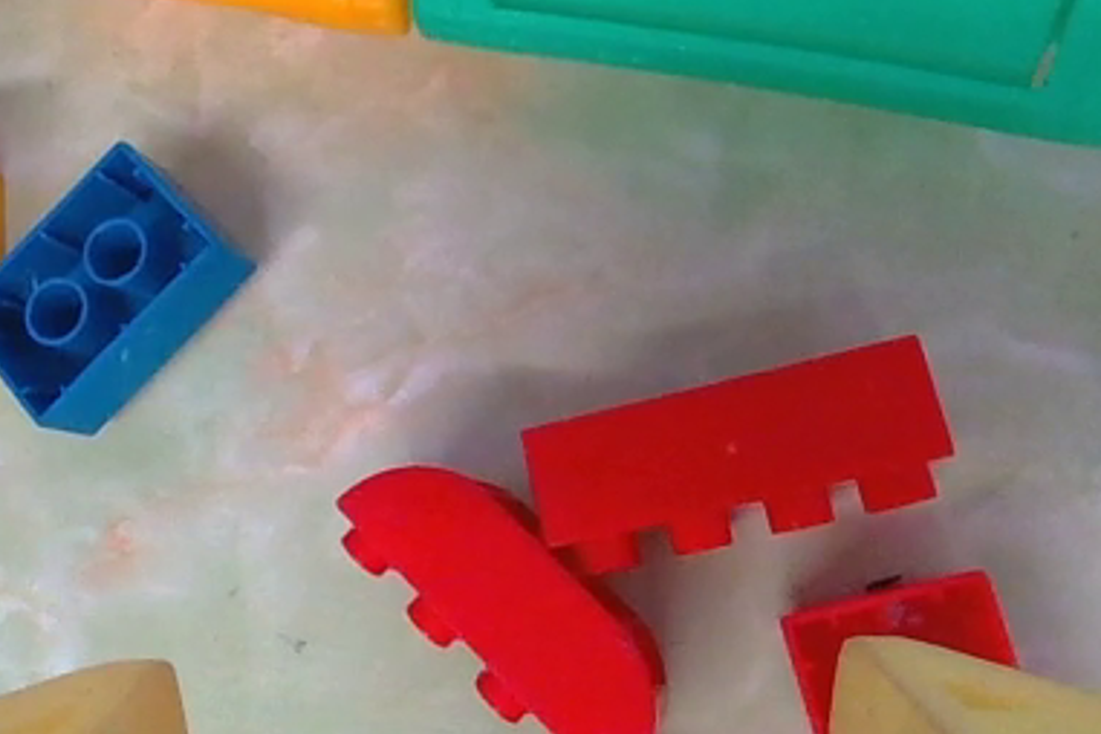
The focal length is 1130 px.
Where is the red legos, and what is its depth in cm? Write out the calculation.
Location: (738, 449)
Edge pixels: (536, 504), (942, 413)
Apparent span = √((942 − 536)² + (504 − 413)²) = 416 px
Actual span ≈ 6.3 cm
Depth = focal length × actual span / apparent span = 1130 × 6.3 / 416 = 17.1 cm
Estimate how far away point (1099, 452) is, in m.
0.191
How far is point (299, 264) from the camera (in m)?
0.230
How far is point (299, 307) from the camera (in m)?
0.228
